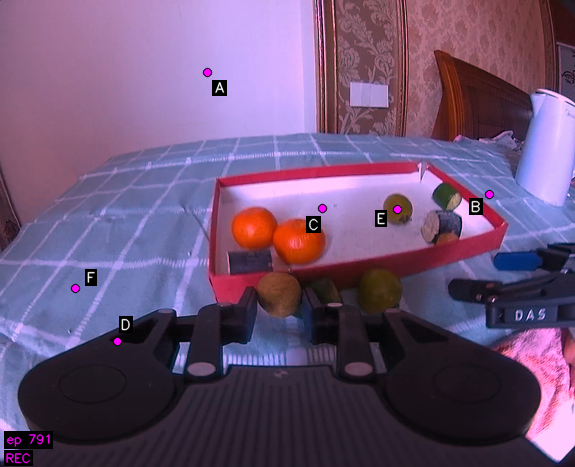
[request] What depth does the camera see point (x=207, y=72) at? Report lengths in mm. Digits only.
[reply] 734
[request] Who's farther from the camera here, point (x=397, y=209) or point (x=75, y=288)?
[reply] point (x=397, y=209)
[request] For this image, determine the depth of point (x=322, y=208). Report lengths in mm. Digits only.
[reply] 320
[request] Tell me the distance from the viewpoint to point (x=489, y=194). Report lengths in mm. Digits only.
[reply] 359
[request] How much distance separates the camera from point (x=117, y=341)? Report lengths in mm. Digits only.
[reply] 71
